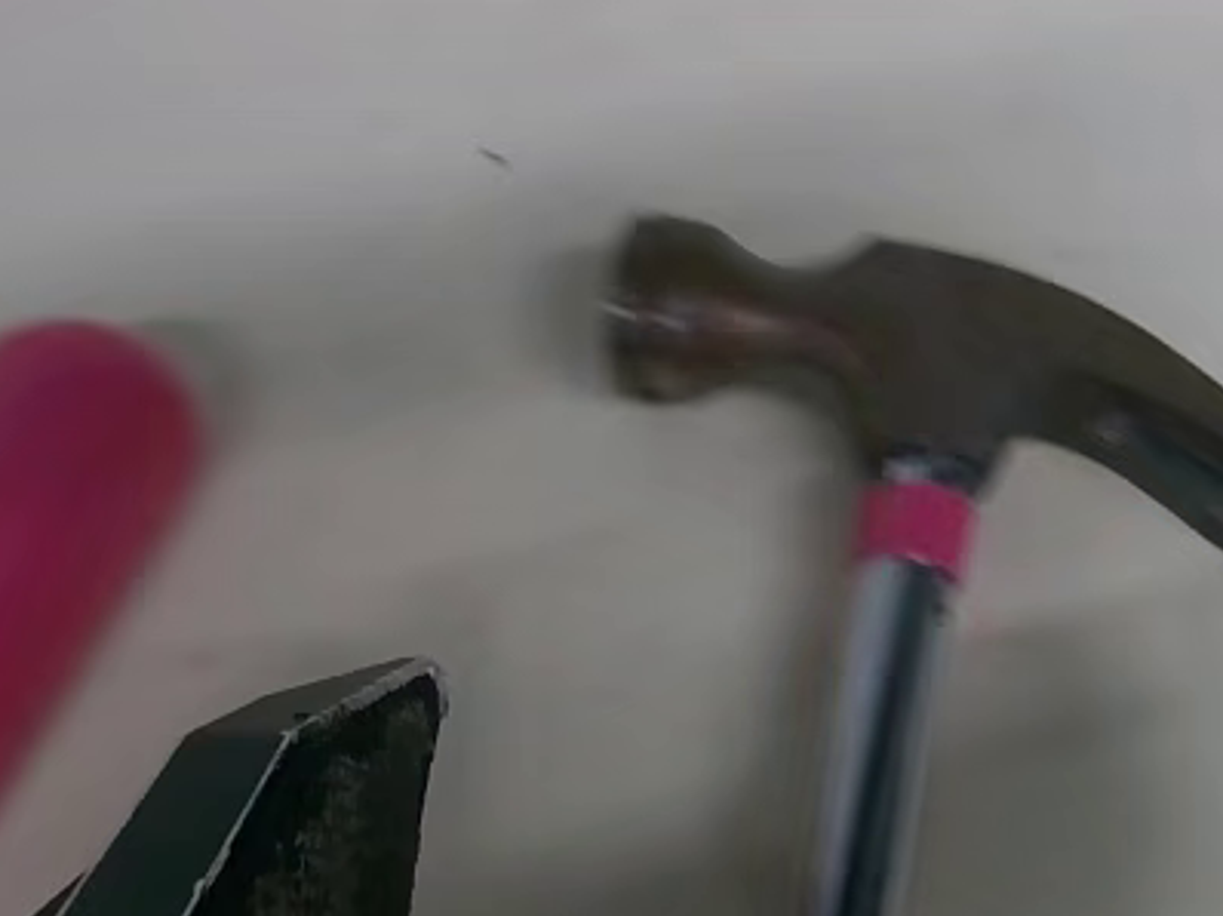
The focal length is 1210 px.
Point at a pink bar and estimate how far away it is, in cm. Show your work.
Pixel: (908, 521)
Endpoints: (861, 515), (969, 536)
Apparent span = sqrt((969 - 861)^2 + (536 - 515)^2) = 110 px
Actual span ≈ 1.1 cm
Depth = focal length * actual span / apparent span = 1210 * 1.1 / 110 = 12.1 cm
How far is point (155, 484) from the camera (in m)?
0.124
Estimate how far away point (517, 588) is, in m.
0.125
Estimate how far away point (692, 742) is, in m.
0.117
